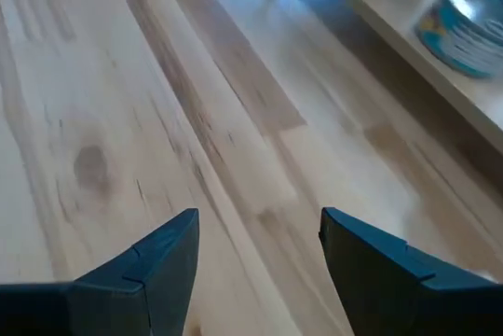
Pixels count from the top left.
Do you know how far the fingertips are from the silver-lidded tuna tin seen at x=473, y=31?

24.3 centimetres away.

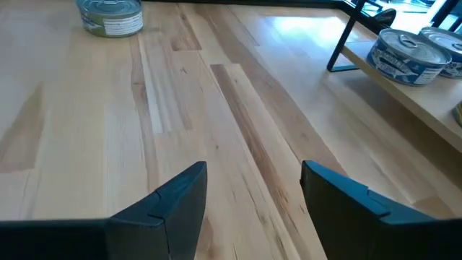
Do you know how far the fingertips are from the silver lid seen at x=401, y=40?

29.9 centimetres away.

